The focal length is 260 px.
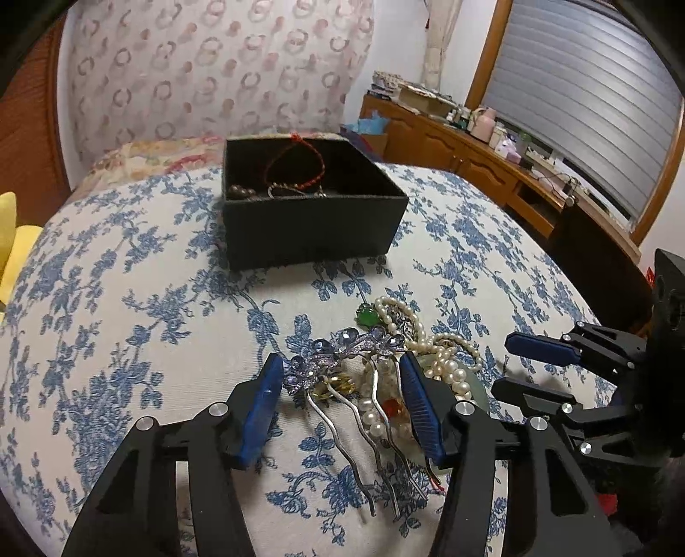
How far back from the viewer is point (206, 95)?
1.282 meters

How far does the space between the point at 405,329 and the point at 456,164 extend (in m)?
1.506

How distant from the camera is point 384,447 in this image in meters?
0.119

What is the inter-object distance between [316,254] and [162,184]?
0.717ft

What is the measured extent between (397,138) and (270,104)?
3.235 ft

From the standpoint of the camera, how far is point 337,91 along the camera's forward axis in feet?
5.454

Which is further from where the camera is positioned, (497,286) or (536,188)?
(536,188)

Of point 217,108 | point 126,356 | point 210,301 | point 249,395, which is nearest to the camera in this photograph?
point 249,395

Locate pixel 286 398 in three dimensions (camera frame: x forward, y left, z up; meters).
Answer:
(0.127, 0.029, -0.056)

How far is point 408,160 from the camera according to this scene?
162.5 centimetres

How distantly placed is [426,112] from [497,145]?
1.766ft

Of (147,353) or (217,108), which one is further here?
(217,108)

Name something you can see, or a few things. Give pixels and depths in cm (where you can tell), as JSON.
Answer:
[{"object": "black box", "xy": [308, 232], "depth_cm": 17.1}, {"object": "red cord bracelet", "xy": [296, 165]}, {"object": "hair comb", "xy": [343, 349], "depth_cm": 13.7}, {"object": "small green stone", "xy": [366, 317], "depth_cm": 16.7}]

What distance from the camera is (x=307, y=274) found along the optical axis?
0.618ft

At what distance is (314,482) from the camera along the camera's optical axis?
0.101 meters

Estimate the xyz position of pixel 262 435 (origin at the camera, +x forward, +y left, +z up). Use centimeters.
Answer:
(8.0, 2.8, -5.0)

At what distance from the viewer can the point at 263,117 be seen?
1.629 meters

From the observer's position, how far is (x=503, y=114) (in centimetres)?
127.6
